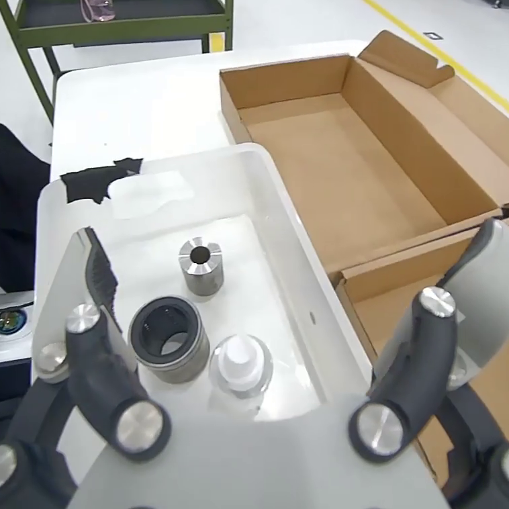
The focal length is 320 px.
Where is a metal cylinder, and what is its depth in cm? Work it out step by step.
Location: (200, 258)
Edges: (181, 268), (222, 265)
Apparent size = sqrt((222 - 181)^2 + (268 - 265)^2) = 41 px
True size: about 3.5 cm
Distance = focal length * true size / apparent size = 320 * 3.5 / 41 = 27.3 cm
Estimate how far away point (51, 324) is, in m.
0.087
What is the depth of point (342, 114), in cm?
49.7
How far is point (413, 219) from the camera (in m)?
0.385
